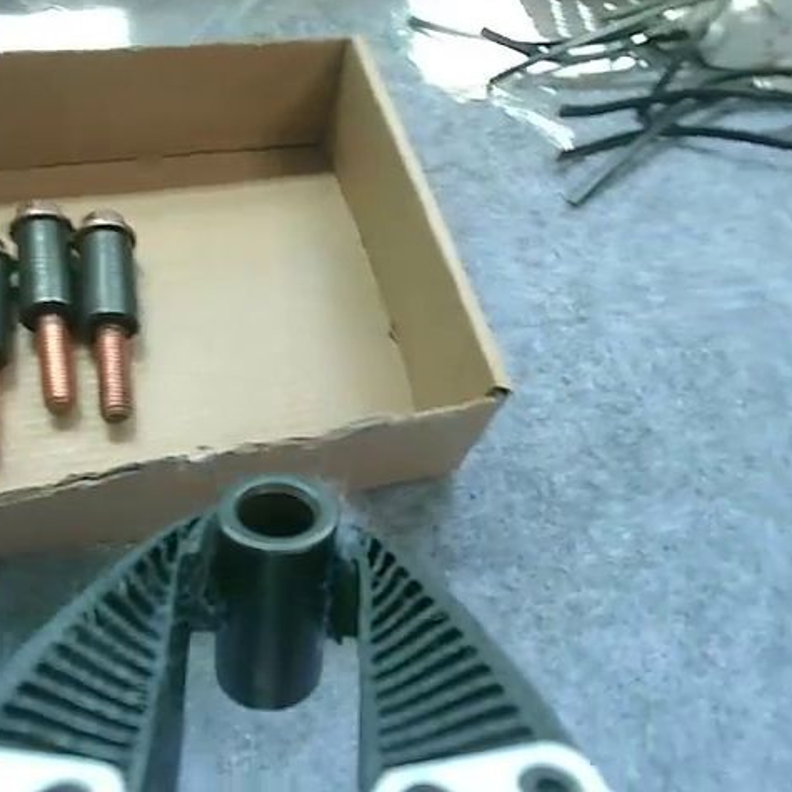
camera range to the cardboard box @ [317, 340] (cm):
25
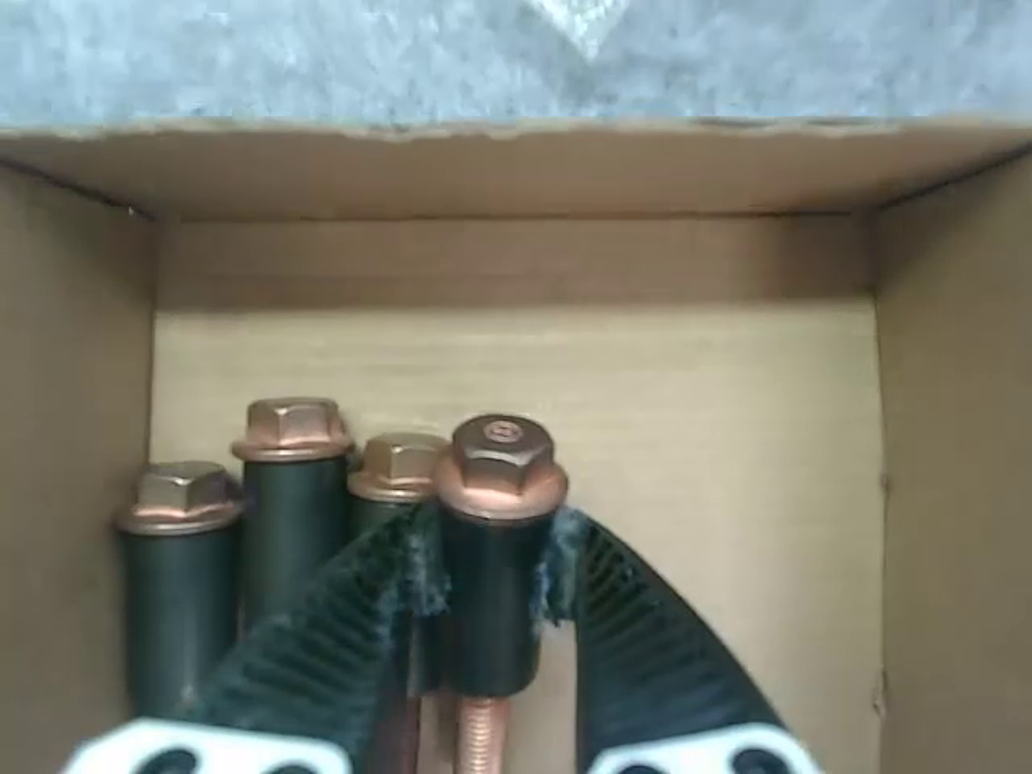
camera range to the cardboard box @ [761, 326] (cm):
14
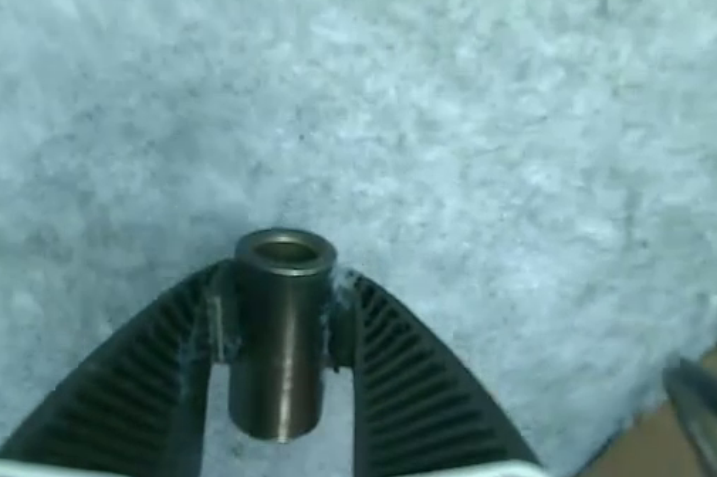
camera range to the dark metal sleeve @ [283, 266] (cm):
11
